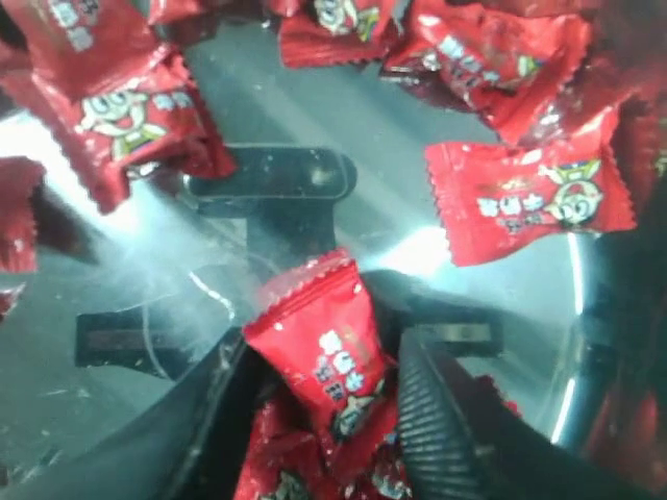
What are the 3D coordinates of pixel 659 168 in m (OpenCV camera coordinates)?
(0.071, -0.013, 0.112)

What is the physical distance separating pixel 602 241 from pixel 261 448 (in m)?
0.093

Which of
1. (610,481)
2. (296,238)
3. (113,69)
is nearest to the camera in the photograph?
(610,481)

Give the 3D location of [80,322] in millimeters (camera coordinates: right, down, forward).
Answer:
(-59, 22, 123)

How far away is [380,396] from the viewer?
10.7cm

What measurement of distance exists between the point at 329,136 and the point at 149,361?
6.9cm

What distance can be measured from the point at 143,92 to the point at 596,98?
0.313 feet

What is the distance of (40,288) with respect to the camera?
0.396 ft

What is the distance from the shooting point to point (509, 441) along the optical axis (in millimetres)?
74

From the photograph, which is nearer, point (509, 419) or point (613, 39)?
point (509, 419)

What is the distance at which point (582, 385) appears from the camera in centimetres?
13.1

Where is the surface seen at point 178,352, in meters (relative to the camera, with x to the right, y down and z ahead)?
(-0.037, 0.030, 0.125)

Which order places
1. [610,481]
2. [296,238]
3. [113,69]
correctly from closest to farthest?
[610,481], [113,69], [296,238]

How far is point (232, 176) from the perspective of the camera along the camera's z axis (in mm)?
122

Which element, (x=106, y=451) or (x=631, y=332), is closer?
(x=106, y=451)

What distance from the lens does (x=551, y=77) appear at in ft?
0.364

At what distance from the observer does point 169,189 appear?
121mm

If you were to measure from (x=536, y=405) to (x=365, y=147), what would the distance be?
0.079 meters

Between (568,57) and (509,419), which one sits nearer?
(509,419)

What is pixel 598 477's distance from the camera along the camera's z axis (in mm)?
65

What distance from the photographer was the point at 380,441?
104mm

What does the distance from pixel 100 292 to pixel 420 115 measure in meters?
0.087

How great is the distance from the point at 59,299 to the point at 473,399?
0.312 ft
